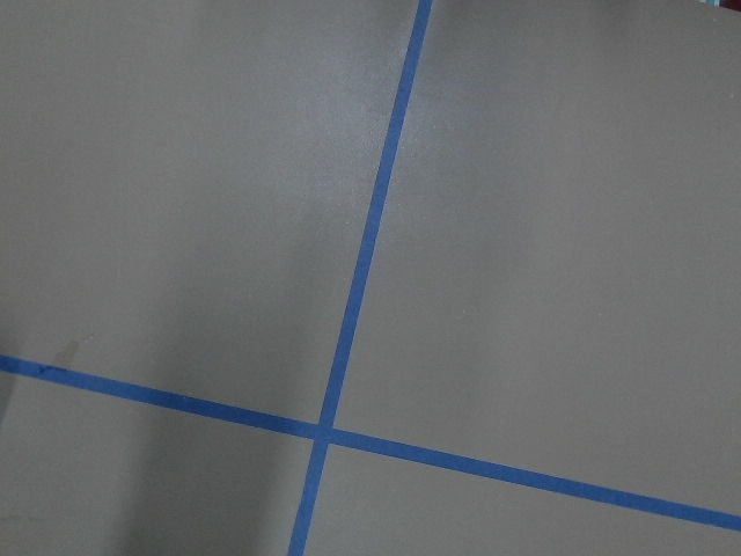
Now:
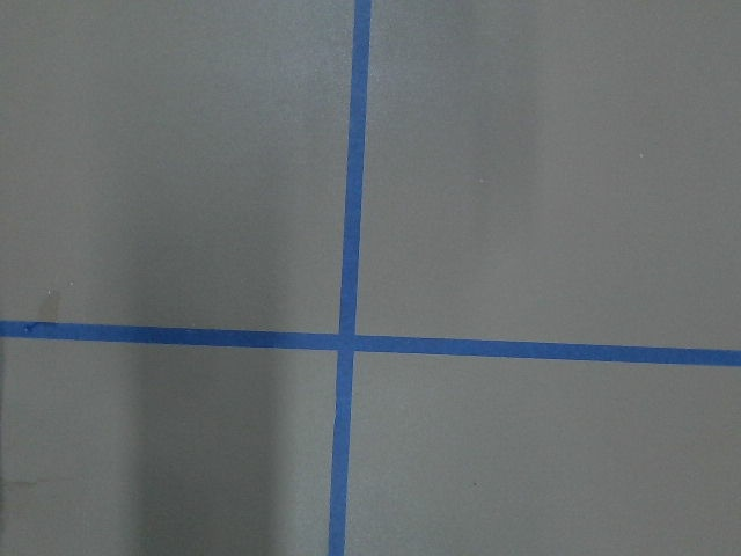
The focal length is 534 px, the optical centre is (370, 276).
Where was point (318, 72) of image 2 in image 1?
[343, 199]
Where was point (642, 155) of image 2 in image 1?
[600, 315]
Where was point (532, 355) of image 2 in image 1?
[486, 474]
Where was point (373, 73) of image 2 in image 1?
[387, 208]
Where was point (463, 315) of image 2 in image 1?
[431, 427]
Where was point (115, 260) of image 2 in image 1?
[135, 323]
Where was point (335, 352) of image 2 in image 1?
[311, 441]
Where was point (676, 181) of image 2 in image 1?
[627, 341]
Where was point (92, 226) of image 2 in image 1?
[123, 290]
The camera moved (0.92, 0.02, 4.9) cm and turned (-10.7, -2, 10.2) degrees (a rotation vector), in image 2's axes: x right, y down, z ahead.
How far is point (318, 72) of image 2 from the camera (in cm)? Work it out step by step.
In image 1: (343, 199)
Lens distortion: small
Corrected for the turn = (343, 199) rotated by (10.7, 2, -10.2) degrees = (338, 99)
Disparity in y = 99 - 72 = 27 px
Pixels from centre = 99 - 276 = -177 px
Depth = (focal length * move down - pixels from centre * move ahead) / disparity = (534 * 0.02 - (-177) * 4.9) / 27 = (10.68 - (-867.3)) / 27 = 877.98 / 27 = 32.5 cm
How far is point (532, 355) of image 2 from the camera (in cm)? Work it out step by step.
In image 1: (486, 474)
Lens distortion: small
Corrected for the turn = (486, 474) rotated by (10.7, 2, -10.2) degrees = (523, 345)
Disparity in y = 345 - 355 = -10 px
Pixels from centre = 345 - 276 = 69 px
Depth = (focal length * move down - pixels from centre * move ahead) / disparity = (534 * 0.02 - 69 * 4.9) / (-10) = (10.68 - 338.1) / (-10) = -327.42 / (-10) = 32.7 cm
